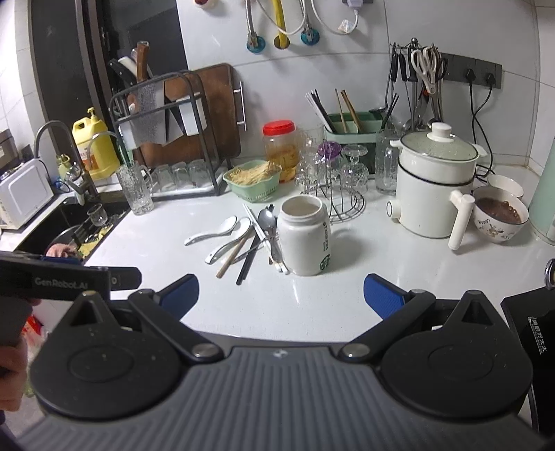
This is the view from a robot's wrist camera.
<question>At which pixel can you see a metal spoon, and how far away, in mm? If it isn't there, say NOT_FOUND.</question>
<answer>x=266, y=219, 567 mm</answer>
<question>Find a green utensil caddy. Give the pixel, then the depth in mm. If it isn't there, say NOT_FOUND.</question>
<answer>x=350, y=125, 658 mm</answer>
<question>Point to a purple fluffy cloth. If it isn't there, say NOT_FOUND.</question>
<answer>NOT_FOUND</answer>
